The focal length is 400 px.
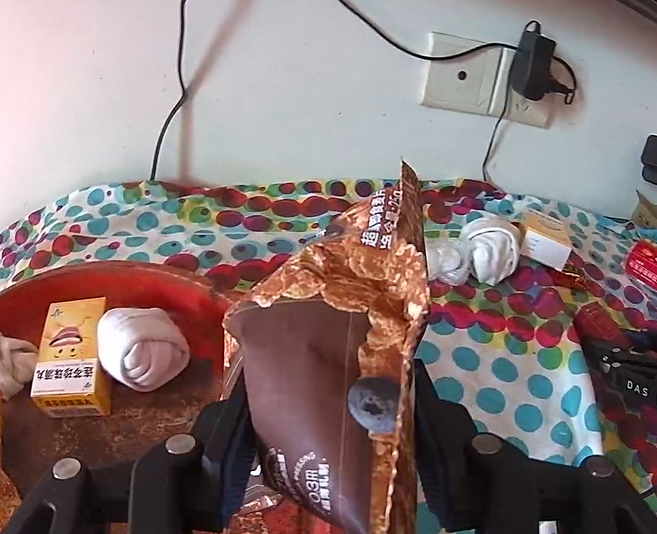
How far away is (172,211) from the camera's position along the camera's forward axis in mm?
393

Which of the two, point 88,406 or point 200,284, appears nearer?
point 88,406

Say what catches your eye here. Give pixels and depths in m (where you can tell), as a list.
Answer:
- red round tray (184, 288): 0.278 m
- brown snack bag (339, 351)
- white sock ball (145, 349): 0.223 m
- dotted cloth (518, 396): 0.265 m
- rolled white sock (492, 246): 0.329 m
- yellow box (72, 358): 0.218 m

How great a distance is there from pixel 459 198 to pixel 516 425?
299 millimetres

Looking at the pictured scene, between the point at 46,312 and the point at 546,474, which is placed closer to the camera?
the point at 546,474

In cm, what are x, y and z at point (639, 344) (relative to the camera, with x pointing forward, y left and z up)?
(26.4, -27.5, -7.0)

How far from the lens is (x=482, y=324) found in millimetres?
319

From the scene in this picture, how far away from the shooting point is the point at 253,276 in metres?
0.340

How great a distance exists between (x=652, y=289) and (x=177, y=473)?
530mm

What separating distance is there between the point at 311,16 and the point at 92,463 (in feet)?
1.372

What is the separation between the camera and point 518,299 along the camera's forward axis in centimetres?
34.7

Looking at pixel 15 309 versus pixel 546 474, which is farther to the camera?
pixel 15 309

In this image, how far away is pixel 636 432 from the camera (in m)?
0.231

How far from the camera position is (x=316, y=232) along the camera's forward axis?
394 mm

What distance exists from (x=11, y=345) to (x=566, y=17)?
2.014 ft

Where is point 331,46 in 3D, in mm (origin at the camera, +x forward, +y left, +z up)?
(356, -3, 223)

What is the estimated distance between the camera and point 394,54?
1.193ft

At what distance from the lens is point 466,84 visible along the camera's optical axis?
1.244 ft
